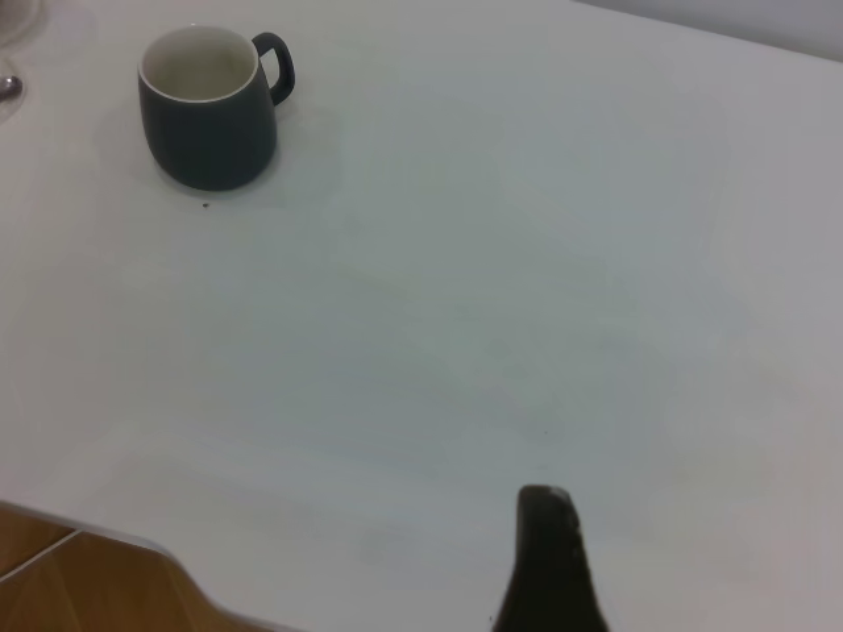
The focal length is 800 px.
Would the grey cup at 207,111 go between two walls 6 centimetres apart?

nope

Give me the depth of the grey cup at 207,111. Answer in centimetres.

53.6

